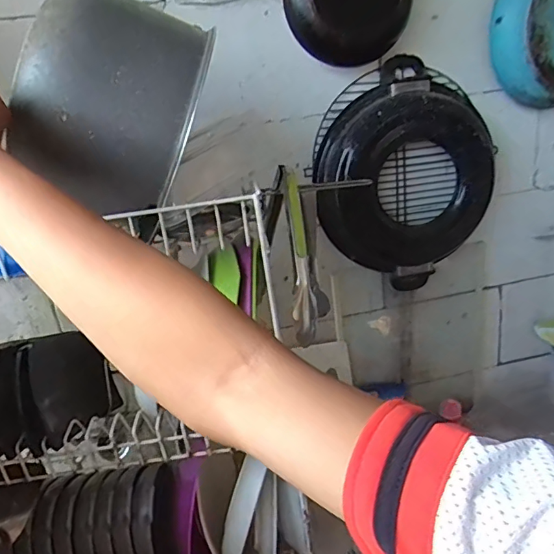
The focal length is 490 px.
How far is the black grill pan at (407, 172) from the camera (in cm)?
85.3
